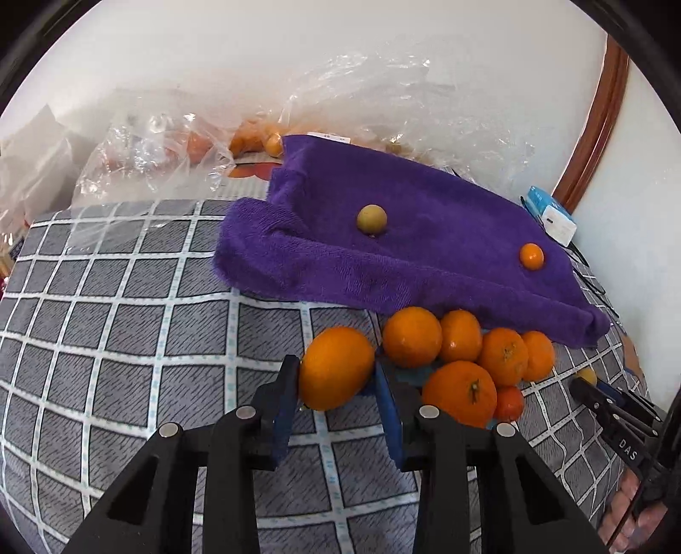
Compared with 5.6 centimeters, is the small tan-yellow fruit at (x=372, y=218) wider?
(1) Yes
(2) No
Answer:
2
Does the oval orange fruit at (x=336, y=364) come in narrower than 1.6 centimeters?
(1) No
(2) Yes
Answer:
1
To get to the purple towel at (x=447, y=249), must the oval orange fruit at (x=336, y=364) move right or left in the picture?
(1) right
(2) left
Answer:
1
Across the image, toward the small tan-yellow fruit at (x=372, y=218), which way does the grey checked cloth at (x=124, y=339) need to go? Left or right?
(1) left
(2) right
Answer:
2
